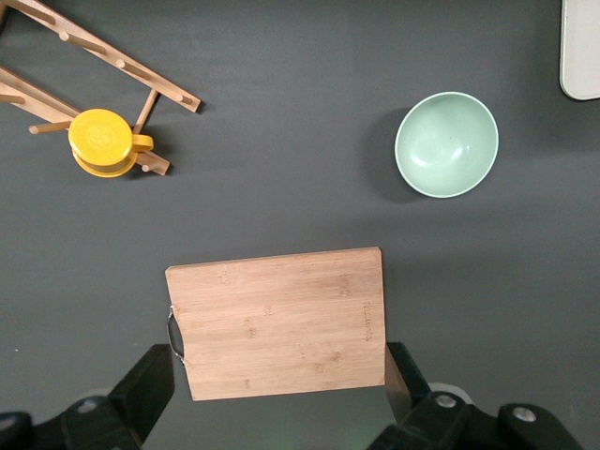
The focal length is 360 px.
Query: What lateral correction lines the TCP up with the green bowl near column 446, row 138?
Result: Right by 21.1 centimetres.
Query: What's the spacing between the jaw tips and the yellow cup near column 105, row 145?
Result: Approximately 37.3 centimetres.
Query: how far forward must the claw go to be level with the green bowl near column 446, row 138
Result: Approximately 35.9 centimetres.
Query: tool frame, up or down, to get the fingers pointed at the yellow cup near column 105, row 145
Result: Up.
